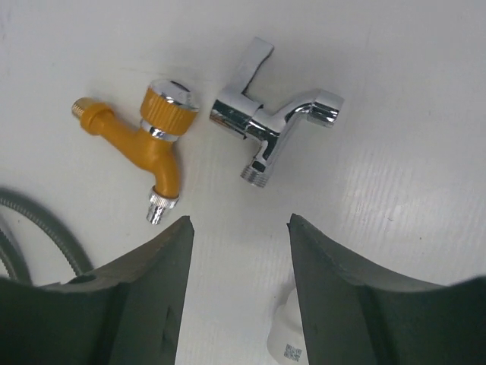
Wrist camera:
Prompt: To shift the view from the long dark hose near (14, 262) toward the chrome faucet near (235, 112), should the camera pan right or left?
Response: right

Prompt: Would shifting the chrome faucet near (235, 112) to the left, in the camera's view, reduce its clearance from the long dark hose near (14, 262)?
Response: yes

Prompt: A horizontal line sweeps down the photo from the top edge. Which of the chrome faucet near (235, 112) or the long dark hose near (14, 262) does it touch first?
Response: the chrome faucet

